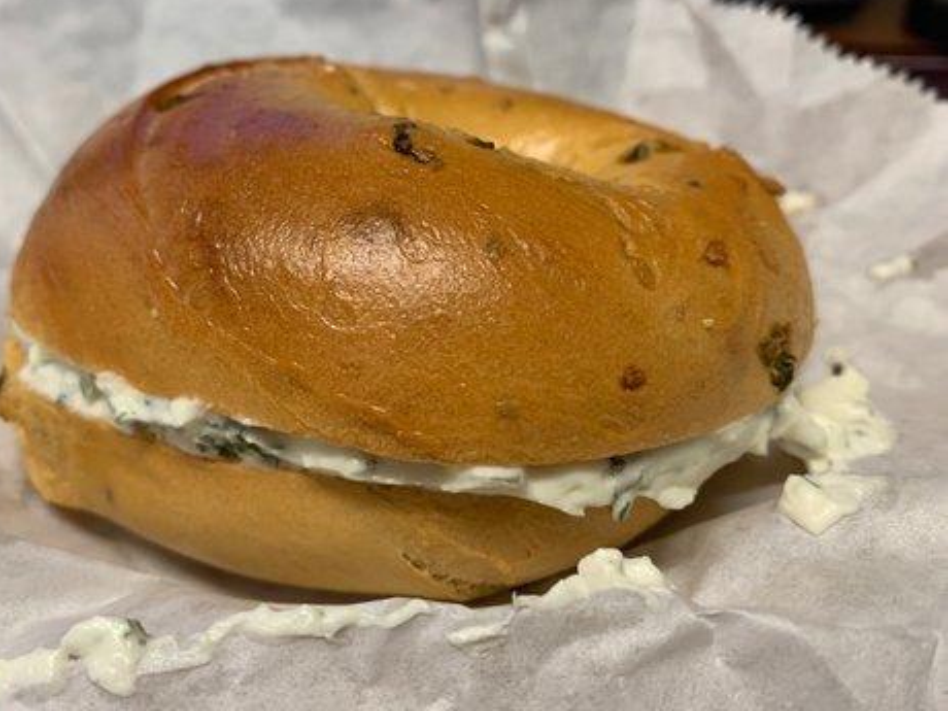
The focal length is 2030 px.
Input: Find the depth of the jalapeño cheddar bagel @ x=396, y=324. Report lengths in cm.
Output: 26.7
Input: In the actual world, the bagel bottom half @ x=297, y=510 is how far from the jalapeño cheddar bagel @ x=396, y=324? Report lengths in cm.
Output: 3.0
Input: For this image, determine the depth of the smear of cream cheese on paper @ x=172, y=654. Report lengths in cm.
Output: 26.1
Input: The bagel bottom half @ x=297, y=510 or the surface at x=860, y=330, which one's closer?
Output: bagel bottom half @ x=297, y=510
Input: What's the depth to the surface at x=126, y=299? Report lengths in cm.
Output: 28.3
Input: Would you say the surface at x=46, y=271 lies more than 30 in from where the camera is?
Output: no
